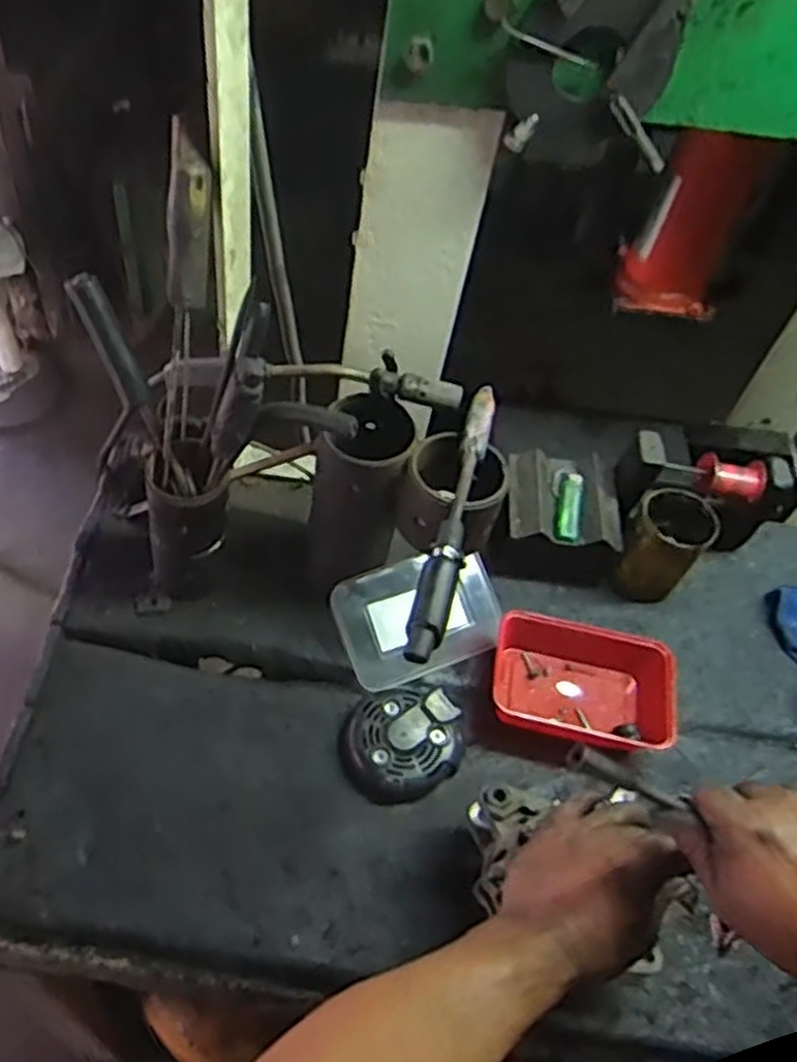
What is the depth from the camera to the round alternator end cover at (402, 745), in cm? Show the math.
Edges: (337, 745), (466, 745)
Actual size across the line of sight ~ 12.6 cm
Size in the image = 466 - 337 = 129 px
Focal length ~ 810 px
Depth = focal length * actual size / size in the image = 810 * 12.6 / 129 = 79.1 cm
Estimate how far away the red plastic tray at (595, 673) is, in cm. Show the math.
Edges: (491, 665), (677, 705)
Actual size across the line of sight ~ 19.3 cm
Size in the image = sqrt((677 - 491)**2 + (705 - 665)**2) = 190 px
Depth = focal length * actual size / size in the image = 810 * 19.3 / 190 = 82.3 cm
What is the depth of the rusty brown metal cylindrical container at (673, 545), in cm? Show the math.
Edges: (685, 488), (651, 603)
Actual size across the line of sight ~ 13.1 cm
Size in the image = sqrt((685 - 651)**2 + (603 - 488)**2) = 120 px
Depth = focal length * actual size / size in the image = 810 * 13.1 / 120 = 88.4 cm
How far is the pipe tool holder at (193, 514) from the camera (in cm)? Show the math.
Edges: (175, 446), (184, 591)
Actual size across the line of sight ~ 15.1 cm
Size in the image = sqrt((184 - 175)**2 + (591 - 446)**2) = 145 px
Depth = focal length * actual size / size in the image = 810 * 15.1 / 145 = 84.4 cm
